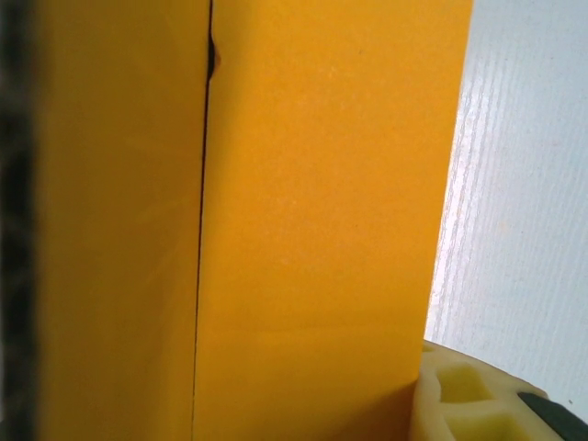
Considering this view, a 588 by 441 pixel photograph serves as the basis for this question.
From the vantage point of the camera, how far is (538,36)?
0.164 m

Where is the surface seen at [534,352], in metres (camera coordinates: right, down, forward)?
(0.122, 0.066, 0.179)

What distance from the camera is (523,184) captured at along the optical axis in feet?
0.558

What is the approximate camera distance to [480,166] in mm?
168

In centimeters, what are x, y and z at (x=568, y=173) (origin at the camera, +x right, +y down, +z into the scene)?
(13.3, -2.3, 17.1)

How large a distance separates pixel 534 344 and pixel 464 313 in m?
0.042

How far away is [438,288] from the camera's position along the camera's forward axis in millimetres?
171

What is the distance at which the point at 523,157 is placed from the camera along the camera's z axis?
169mm

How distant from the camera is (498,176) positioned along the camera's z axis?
16.9 cm

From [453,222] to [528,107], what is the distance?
0.211 ft

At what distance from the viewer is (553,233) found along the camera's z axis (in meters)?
0.174

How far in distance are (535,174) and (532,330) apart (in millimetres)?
77

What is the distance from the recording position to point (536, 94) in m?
0.166

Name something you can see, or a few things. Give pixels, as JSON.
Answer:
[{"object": "dark blurred strip", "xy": [13, 220]}, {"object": "box", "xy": [312, 220]}]

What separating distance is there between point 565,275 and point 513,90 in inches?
3.70
